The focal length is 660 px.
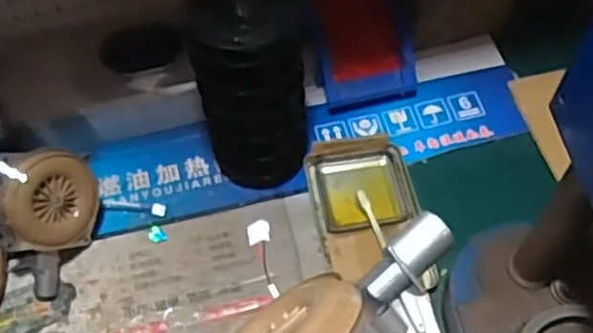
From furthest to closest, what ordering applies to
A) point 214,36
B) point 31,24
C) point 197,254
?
point 31,24 > point 197,254 > point 214,36

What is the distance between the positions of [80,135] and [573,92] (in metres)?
0.607

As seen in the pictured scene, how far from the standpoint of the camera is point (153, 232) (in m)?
0.748

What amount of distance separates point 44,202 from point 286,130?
0.260 metres

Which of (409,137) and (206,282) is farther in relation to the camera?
(409,137)

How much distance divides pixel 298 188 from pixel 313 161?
37mm

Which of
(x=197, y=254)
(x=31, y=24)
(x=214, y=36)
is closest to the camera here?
(x=214, y=36)

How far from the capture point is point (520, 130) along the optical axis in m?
0.817

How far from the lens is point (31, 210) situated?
67.2cm

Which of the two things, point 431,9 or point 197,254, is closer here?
point 197,254

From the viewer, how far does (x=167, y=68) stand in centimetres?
80.4

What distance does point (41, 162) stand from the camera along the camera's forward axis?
0.679 meters

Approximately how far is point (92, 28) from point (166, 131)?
0.523ft

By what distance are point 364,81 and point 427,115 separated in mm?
92

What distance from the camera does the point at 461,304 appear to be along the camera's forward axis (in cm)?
66.2

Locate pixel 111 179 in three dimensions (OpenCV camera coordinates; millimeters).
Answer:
(-222, 16, 801)

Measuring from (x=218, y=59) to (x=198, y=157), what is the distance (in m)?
0.238

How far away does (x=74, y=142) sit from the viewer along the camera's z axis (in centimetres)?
86.1

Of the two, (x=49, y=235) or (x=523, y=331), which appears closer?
(x=523, y=331)

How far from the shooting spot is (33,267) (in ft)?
2.315

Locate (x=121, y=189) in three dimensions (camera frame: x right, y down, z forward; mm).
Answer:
(-207, 28, 789)

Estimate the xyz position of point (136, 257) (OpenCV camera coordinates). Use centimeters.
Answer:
(-17.9, 10.3, 74.2)

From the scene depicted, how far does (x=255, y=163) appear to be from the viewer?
742 mm
